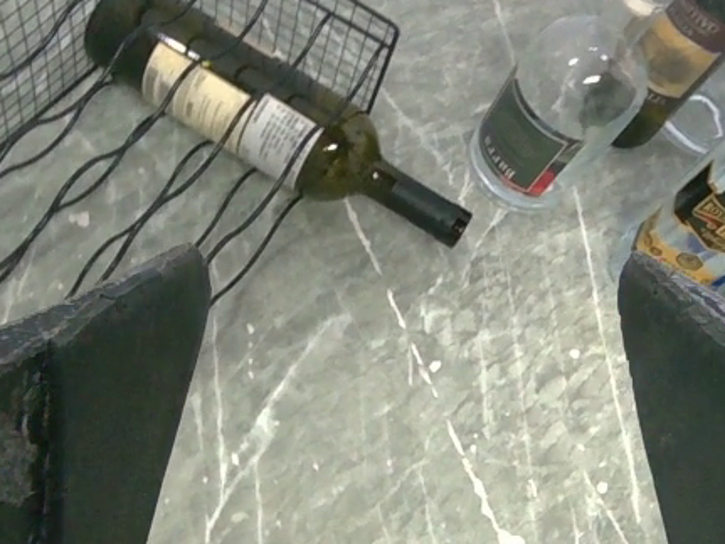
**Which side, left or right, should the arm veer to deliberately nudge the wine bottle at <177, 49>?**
left

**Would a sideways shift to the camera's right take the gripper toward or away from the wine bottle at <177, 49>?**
away from

